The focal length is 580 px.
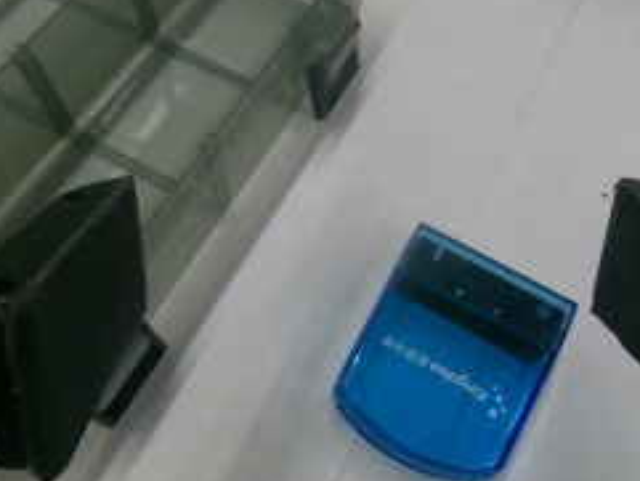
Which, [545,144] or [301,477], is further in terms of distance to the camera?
[545,144]

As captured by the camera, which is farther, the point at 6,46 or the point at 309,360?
the point at 6,46

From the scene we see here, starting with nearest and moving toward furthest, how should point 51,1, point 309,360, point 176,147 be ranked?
point 309,360, point 176,147, point 51,1

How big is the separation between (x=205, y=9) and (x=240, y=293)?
0.386 ft

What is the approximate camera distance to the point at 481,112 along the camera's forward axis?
21.1cm

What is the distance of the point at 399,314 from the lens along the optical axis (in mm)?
156

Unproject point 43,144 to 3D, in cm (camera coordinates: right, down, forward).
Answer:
(-9.0, -3.1, 19.1)

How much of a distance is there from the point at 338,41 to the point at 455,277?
0.273 feet

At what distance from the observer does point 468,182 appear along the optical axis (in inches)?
7.80

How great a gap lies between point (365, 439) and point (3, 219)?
0.430 feet

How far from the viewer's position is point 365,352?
152 mm

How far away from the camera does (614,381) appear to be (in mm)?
170

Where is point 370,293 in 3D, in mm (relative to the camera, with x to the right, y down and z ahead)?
(16, 17, 179)

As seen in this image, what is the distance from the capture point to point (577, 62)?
224 millimetres

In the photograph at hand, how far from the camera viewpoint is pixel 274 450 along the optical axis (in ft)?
0.520

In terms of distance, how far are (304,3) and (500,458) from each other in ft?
0.587

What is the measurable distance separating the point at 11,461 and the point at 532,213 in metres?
0.169

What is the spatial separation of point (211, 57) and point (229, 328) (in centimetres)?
10.5

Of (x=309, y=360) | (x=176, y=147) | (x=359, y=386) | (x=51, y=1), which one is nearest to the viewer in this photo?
(x=359, y=386)

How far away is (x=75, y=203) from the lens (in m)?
0.088

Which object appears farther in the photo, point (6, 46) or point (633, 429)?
point (6, 46)

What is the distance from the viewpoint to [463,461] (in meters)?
0.141

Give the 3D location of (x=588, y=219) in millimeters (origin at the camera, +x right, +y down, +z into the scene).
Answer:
(91, -7, 194)
